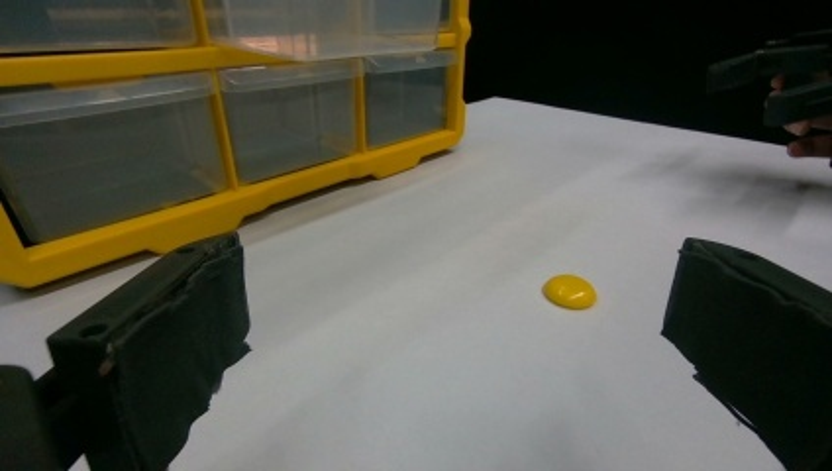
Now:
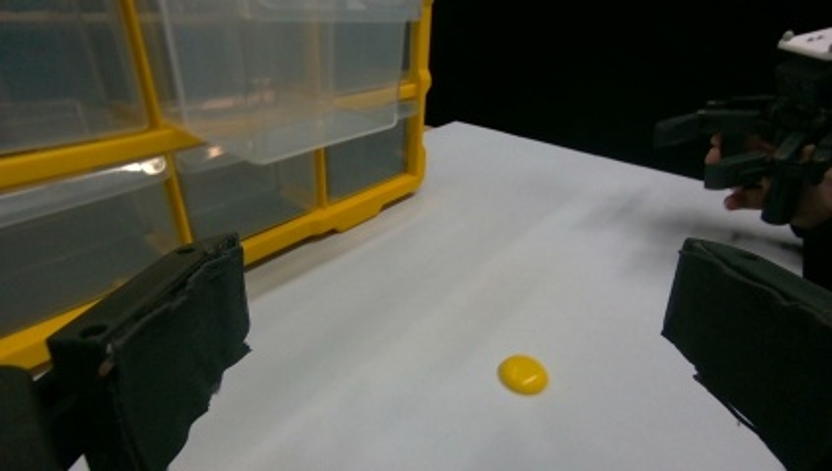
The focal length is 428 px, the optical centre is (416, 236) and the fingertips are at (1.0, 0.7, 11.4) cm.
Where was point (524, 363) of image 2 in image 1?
[572, 281]
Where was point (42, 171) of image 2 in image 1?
[97, 72]
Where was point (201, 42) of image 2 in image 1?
out of view
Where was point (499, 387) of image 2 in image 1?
[543, 302]
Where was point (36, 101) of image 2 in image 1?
[92, 2]
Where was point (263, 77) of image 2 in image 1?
out of view
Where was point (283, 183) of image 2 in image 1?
[323, 133]
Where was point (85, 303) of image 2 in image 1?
[132, 216]
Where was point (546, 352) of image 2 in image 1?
[594, 274]
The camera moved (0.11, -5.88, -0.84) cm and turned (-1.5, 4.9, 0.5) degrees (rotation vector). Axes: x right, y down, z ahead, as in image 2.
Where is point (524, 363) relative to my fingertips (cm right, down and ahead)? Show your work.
In image 1: (572, 281)
Lens distortion: small
Corrected for the turn = (572, 281) rotated by (1.5, -4.9, -0.5) degrees = (532, 267)
Parallax in y = 267 − 363 = -96 px
Pixels from centre = 267 − 236 = 31 px
Depth = (focal length × move down − pixels from centre × move ahead) / parallax = (428 × (-5.88) − 31 × (-0.84)) / (-96) = (-2516.64 − (-26.04)) / (-96) = -2490.6 / (-96) = 25.9 cm
Right of the camera = (x − centre x) × depth / focal length = (524 − 416) × 25.9 / 428 = 6.5 cm
Down from the camera = (y − centre y) × depth / focal length = (363 − 236) × 25.9 / 428 = 7.7 cm
Offset = (right, down, depth) − fingertips = (6.5, 7.7, 25.9) − (1.0, 0.7, 11.4) = (5.5, 7.0, 14.5) cm
Between the fingers? no
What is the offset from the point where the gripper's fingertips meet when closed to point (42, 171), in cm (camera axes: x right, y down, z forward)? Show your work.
In image 1: (97, 72)
Lens distortion: small
Corrected for the turn = (97, 72) rotated by (1.5, -4.9, -0.5) degrees = (30, 50)
Parallax in y = 50 − 171 = -121 px
Pixels from centre = 50 − 236 = -186 px
Depth = (focal length × move down − pixels from centre × move ahead) / parallax = (428 × (-5.88) − (-186) × (-0.84)) / (-121) = (-2516.64 − 156.24) / (-121) = -2672.88 / (-121) = 22.1 cm
Right of the camera ≈ -19.6 cm
Down from the camera ≈ -3.4 cm
Offset = (right, down, depth) − fingertips = (-19.6, -3.4, 22.1) − (1.0, 0.7, 11.4) = (-20.6, -4.1, 10.7) cm
Between the fingers? no
